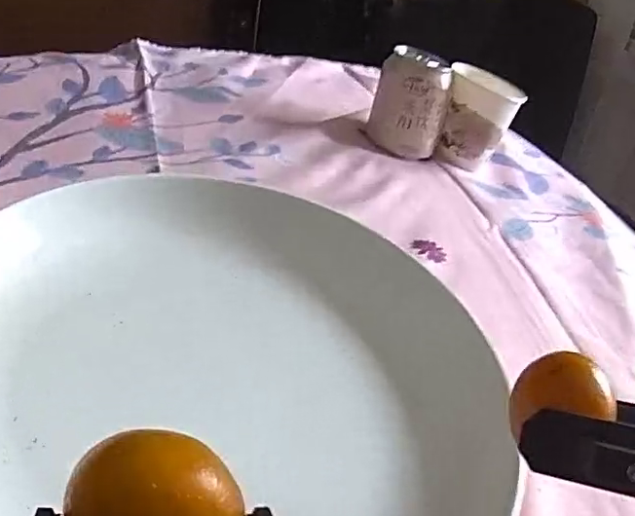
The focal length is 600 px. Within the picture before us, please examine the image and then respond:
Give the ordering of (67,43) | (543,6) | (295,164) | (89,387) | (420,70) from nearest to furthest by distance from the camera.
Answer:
(89,387)
(295,164)
(420,70)
(67,43)
(543,6)

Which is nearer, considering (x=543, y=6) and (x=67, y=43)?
(x=67, y=43)

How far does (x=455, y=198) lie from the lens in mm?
492

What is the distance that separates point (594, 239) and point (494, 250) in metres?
0.13

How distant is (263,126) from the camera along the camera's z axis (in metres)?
0.50

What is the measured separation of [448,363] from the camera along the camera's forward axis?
274mm

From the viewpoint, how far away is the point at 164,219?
30.8cm

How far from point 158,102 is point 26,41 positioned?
0.71 m

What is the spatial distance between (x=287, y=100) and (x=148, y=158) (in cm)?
20.0

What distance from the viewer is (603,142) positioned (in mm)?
1569

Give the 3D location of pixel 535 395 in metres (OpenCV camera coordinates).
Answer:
(0.069, 0.038, 0.175)

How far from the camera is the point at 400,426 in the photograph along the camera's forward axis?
255mm

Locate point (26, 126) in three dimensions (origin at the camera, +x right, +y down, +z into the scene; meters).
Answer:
(-0.214, -0.109, 0.414)

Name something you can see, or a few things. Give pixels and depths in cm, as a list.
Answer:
- white plate (160,284): 28.4 cm

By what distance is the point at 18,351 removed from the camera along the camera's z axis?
0.734ft

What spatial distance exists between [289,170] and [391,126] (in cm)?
12.7

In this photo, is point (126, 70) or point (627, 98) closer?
point (126, 70)

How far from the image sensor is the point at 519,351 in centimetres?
34.2
